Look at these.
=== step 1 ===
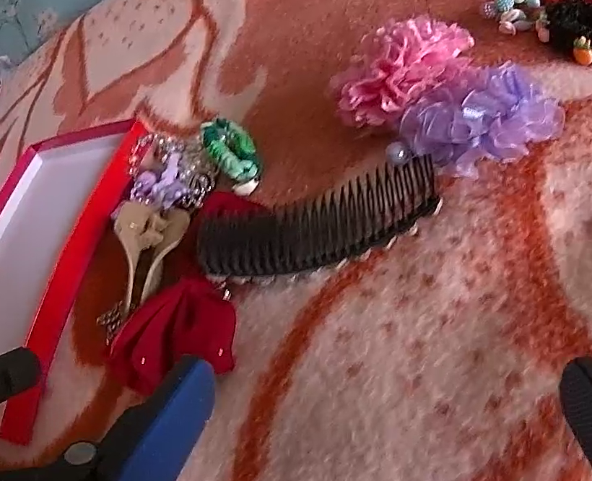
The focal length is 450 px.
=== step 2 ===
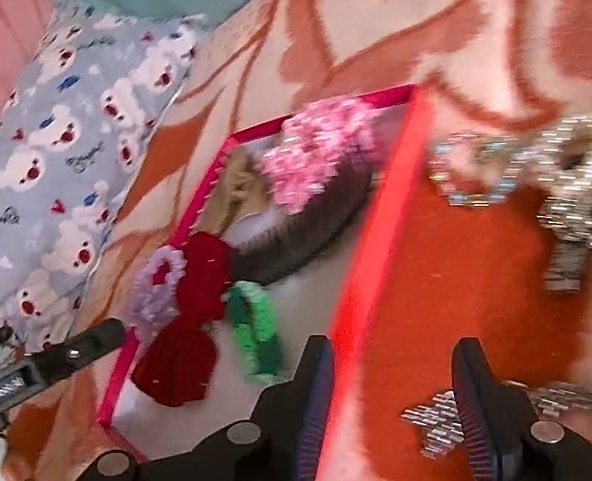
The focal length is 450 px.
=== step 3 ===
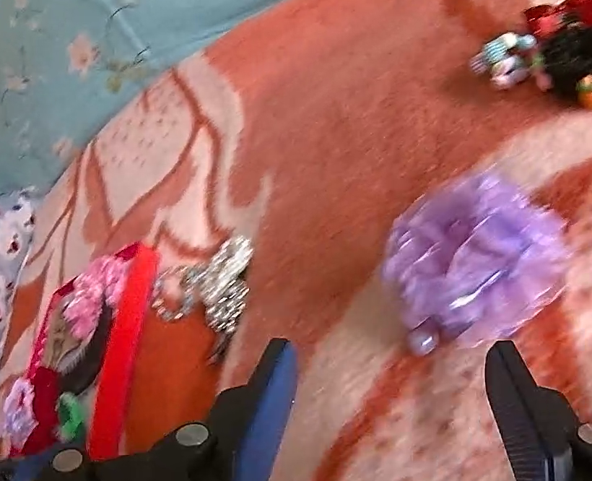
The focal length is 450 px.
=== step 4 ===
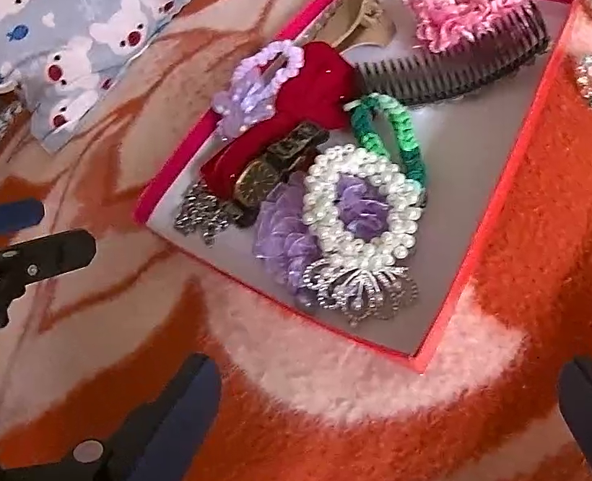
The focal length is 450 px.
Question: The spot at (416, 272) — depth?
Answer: Approximately 21.5 cm.

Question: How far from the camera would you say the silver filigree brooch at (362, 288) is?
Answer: Approximately 20.7 cm.

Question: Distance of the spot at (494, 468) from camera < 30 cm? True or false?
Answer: True.

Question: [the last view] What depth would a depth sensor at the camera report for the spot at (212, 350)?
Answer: Approximately 23.4 cm.

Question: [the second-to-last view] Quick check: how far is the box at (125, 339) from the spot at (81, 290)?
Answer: Approximately 11.0 cm.

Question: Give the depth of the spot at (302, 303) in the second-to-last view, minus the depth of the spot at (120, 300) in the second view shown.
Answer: -20.0 cm.

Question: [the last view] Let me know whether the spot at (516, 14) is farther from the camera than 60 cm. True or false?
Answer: False.

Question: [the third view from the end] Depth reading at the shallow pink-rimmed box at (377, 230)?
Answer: Approximately 23.6 cm.

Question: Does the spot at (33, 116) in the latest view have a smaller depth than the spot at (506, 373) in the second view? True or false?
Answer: False.

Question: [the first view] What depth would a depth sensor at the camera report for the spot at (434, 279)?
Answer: Approximately 18.9 cm.

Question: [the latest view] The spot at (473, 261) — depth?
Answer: Approximately 18.9 cm.

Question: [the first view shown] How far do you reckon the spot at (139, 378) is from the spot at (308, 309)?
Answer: Approximately 9.7 cm.

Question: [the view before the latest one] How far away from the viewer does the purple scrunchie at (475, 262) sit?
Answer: Approximately 14.9 cm.

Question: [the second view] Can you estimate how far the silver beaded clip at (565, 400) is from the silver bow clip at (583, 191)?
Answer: Approximately 10.3 cm.

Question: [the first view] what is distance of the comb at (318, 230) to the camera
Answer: Approximately 22.6 cm.

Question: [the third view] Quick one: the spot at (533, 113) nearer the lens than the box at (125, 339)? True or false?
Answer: True.

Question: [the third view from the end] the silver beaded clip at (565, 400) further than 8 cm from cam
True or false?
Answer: True.

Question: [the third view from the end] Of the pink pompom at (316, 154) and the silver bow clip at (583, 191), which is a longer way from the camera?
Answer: The pink pompom.

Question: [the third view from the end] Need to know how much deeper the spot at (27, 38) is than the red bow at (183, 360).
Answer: Approximately 31.0 cm.

